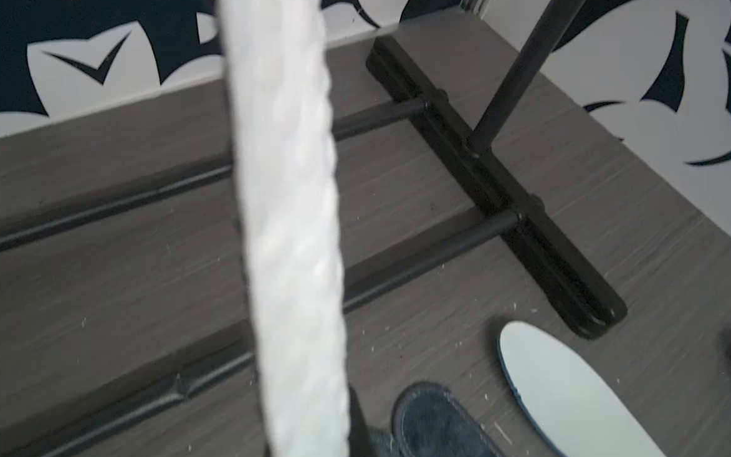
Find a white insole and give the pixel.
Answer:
(279, 140)

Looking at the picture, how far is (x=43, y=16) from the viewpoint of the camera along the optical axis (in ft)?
1.094

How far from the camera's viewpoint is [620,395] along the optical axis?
0.400 m

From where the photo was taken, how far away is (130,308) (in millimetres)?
325

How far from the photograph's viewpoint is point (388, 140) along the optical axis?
487mm

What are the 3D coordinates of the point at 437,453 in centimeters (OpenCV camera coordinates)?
(4.9, 15.1, 33.4)

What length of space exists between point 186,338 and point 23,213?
0.186 meters

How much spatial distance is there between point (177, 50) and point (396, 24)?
1.151 feet

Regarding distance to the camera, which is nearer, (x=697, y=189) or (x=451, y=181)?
(x=451, y=181)

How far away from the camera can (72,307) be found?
31.4cm

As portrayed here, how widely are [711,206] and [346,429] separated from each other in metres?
0.694

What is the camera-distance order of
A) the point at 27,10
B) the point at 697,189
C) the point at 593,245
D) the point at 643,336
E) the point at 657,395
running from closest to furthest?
the point at 27,10 → the point at 657,395 → the point at 643,336 → the point at 593,245 → the point at 697,189

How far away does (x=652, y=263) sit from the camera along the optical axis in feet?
1.593

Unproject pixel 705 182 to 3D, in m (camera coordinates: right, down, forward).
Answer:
(0.430, -0.060, 0.594)

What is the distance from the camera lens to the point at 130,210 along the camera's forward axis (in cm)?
34.2

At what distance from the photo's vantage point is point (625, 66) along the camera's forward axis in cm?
60.1

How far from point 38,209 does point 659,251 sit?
623mm

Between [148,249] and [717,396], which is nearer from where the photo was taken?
[148,249]
